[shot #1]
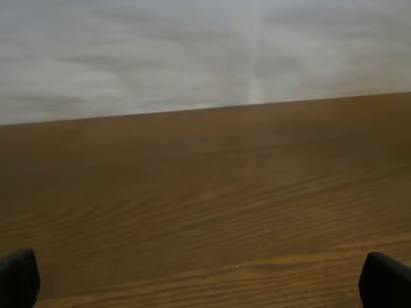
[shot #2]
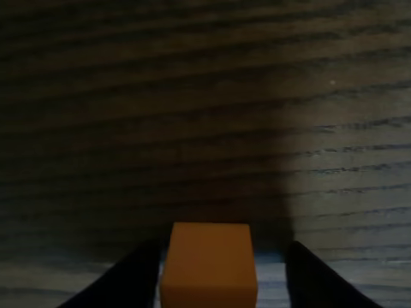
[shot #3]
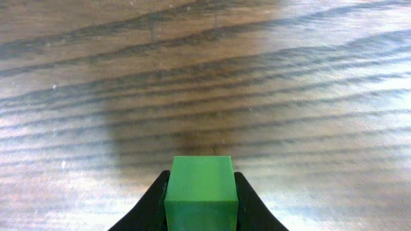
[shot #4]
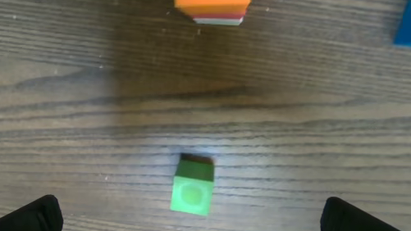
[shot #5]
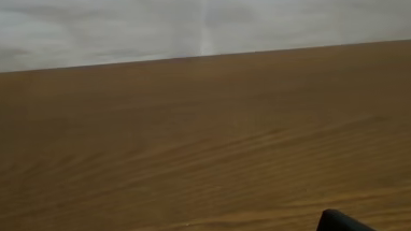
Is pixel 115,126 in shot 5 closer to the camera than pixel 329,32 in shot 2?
no

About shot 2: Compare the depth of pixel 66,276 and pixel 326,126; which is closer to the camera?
pixel 326,126

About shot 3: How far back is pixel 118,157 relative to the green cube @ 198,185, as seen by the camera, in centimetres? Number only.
3.2

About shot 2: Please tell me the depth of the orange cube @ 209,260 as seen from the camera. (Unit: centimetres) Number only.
7.7

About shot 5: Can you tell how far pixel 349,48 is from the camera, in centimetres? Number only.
78.7

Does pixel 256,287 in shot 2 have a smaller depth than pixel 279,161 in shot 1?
yes

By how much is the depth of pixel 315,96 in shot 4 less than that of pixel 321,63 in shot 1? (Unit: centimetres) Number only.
49.8

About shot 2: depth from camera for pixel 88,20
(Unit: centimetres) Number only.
7.1

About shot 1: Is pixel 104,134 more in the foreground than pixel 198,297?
no

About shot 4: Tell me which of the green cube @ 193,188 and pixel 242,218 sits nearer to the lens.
green cube @ 193,188

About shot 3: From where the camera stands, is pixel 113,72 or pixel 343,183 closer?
pixel 113,72

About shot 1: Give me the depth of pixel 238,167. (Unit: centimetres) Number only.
47.7

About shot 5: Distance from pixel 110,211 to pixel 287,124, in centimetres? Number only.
27.7

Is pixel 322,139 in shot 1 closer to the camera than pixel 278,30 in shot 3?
no

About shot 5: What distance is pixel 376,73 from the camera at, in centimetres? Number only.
67.9

